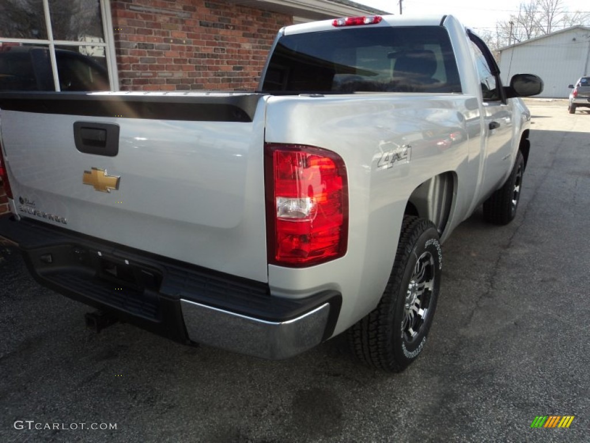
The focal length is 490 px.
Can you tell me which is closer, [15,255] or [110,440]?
[110,440]

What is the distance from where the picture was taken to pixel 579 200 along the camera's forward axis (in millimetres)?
6488

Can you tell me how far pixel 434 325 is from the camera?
3.23 m

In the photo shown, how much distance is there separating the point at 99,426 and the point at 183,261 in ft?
3.06

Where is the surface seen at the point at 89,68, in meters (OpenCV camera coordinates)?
(-2.34, -1.74, 5.56)

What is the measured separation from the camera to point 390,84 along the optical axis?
3549 millimetres

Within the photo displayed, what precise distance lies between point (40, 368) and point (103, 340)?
391mm

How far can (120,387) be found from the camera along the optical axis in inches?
102

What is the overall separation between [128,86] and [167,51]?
2.50ft

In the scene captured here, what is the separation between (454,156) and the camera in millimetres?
2832

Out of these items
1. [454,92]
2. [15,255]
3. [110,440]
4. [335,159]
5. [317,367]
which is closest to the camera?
[335,159]

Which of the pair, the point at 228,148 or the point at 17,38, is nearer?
the point at 228,148

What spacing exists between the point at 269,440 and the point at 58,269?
1.35 meters

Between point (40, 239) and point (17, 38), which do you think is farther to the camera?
point (17, 38)

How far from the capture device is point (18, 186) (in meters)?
2.73

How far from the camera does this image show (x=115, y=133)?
2109mm

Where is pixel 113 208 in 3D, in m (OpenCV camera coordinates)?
(-0.84, -0.06, 2.26)

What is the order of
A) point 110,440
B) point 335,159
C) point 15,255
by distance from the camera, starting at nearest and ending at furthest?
point 335,159 < point 110,440 < point 15,255

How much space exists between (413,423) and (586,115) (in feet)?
80.6

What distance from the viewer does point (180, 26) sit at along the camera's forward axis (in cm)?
634

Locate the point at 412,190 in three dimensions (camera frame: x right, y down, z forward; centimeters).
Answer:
(56, -15, 233)

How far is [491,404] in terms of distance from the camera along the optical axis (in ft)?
7.99

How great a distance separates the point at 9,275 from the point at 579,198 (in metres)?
6.79
